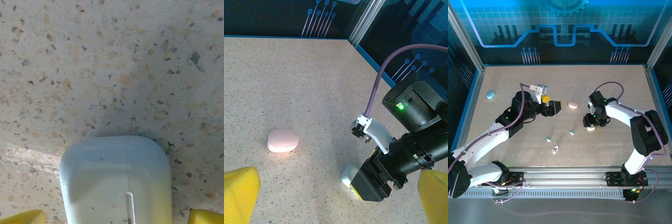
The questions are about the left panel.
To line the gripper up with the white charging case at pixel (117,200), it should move 0.0 cm right and 1.2 cm up.
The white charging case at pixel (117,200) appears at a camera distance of 8.6 cm.
